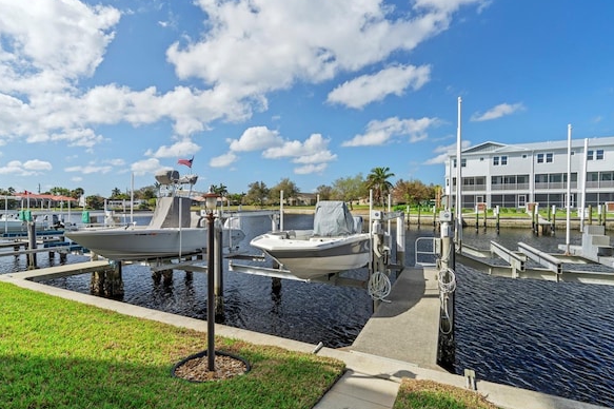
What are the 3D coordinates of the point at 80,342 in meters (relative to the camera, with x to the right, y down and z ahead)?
(-3.73, 2.27, 5.28)

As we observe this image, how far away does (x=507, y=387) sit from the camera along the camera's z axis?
4416 millimetres

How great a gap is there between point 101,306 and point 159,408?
16.7ft

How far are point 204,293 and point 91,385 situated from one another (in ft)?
31.3

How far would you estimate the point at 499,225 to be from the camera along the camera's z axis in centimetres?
3709

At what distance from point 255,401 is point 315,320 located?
681 cm

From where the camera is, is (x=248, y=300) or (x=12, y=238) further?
(x=12, y=238)

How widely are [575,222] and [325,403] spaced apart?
42.4 meters

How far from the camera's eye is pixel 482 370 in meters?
7.32

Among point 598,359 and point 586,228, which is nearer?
point 598,359

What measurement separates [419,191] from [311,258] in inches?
2499

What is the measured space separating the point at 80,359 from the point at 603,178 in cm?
5103

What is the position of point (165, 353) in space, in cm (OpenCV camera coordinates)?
(-220, 233, 503)

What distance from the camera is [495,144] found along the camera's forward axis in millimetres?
44760

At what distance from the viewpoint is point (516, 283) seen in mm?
14507

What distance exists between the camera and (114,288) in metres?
12.7

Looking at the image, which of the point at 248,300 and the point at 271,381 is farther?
the point at 248,300

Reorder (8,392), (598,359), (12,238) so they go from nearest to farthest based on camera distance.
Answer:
(8,392) < (598,359) < (12,238)

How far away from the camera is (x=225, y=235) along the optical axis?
1276 cm

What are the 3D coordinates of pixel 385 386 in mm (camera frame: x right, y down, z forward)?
(1046, 2425, 4389)

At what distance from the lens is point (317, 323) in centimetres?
1027

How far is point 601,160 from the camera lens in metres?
38.8

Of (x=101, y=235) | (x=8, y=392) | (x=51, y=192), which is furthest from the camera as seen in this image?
(x=51, y=192)
